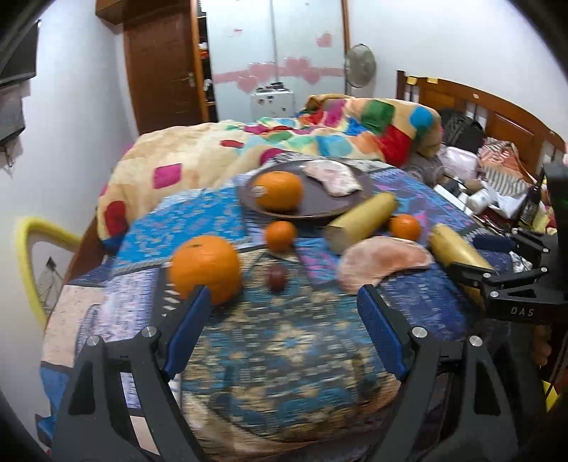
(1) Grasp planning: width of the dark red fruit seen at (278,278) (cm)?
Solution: 1.9 cm
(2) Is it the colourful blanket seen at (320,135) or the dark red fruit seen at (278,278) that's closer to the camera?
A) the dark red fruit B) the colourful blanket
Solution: A
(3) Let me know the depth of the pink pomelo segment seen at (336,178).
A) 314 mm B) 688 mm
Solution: A
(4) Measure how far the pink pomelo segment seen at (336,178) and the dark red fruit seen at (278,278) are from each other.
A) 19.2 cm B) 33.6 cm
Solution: A
